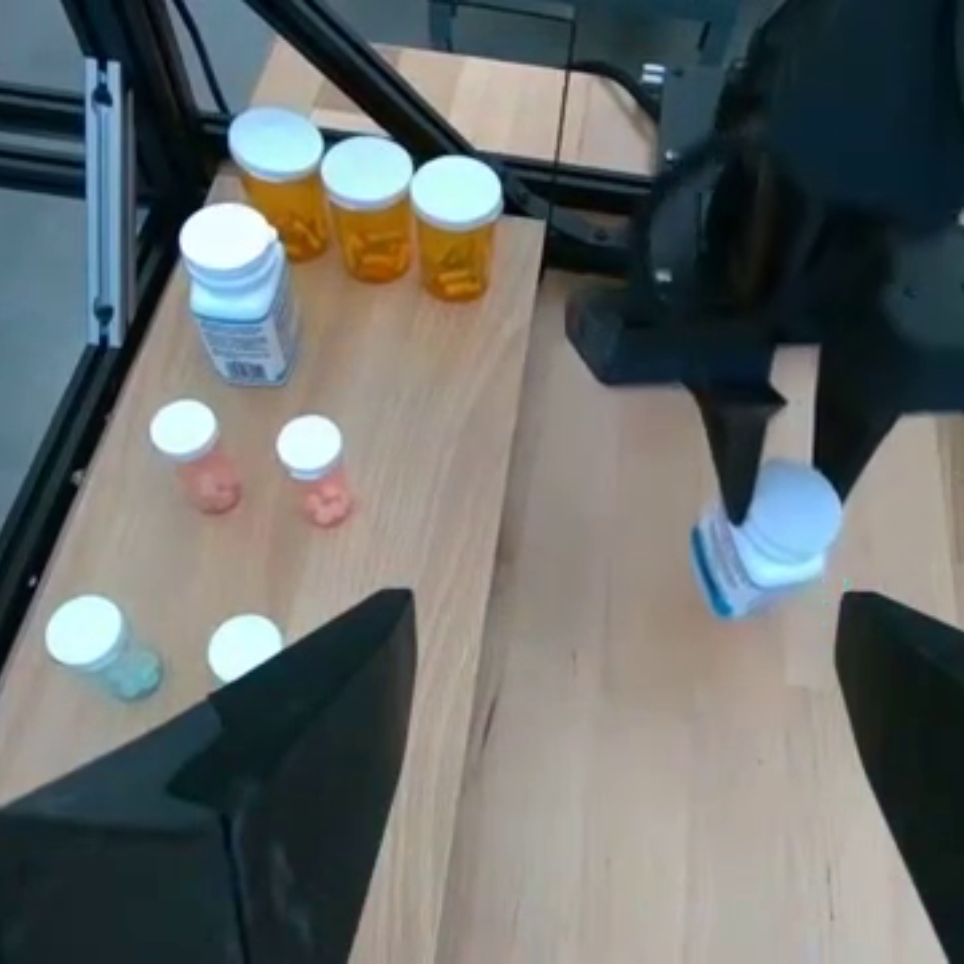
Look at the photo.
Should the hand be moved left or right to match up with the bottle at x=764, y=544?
right

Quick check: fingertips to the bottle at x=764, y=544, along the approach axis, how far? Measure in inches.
8.7

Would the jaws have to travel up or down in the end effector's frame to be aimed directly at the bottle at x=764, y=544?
down

